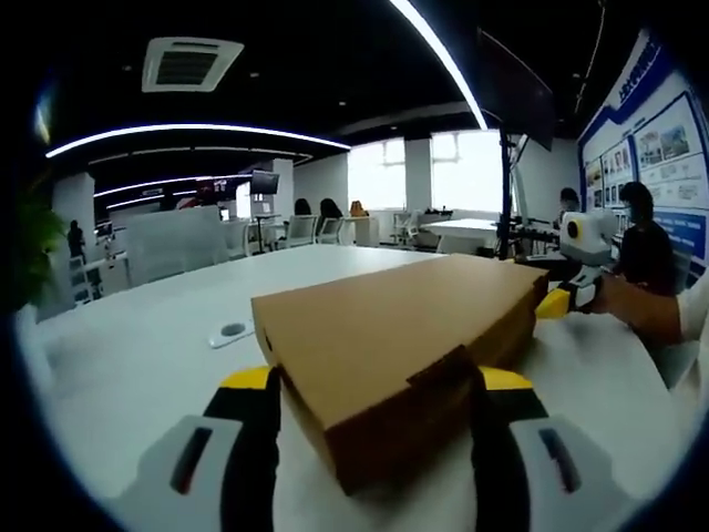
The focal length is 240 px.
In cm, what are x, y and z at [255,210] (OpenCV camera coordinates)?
(-186.5, -94.7, 332.5)

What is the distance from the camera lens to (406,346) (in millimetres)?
109

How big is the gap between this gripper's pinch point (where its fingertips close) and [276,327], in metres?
0.055

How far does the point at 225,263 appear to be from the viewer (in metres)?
0.762

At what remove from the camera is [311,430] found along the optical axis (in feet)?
0.258

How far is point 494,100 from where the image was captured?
55.2 centimetres

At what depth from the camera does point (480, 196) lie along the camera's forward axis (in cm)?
419.6

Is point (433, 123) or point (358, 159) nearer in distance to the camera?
point (433, 123)

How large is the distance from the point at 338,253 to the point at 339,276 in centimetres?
31.7

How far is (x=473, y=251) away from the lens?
9.883 ft

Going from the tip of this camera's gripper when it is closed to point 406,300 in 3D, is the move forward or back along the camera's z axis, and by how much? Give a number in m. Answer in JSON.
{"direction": "forward", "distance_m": 0.043}

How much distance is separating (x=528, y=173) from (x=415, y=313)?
491.2cm

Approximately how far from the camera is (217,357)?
229 millimetres

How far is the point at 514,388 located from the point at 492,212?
4.828 m

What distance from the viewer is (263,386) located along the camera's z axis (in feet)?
0.274

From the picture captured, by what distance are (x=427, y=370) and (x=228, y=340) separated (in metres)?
0.288

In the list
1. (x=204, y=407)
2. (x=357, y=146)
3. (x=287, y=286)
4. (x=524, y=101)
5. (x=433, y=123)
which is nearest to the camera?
(x=204, y=407)

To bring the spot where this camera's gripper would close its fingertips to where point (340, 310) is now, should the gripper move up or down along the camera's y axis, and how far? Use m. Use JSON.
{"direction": "up", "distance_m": 0.023}

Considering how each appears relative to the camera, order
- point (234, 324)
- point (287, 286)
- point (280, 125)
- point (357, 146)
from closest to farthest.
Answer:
point (234, 324), point (287, 286), point (280, 125), point (357, 146)

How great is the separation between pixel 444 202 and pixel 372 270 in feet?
14.909

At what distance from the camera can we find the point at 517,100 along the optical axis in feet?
1.946

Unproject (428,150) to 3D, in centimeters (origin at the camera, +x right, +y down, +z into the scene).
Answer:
(123.7, -259.9, 452.4)

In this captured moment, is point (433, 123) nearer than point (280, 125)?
No

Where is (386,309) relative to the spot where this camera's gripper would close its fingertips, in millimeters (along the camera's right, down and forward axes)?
(12, -24, 28)

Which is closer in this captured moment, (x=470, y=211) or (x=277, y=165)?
(x=470, y=211)

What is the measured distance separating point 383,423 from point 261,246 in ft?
12.856

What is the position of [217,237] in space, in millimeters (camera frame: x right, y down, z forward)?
(-644, -131, 814)
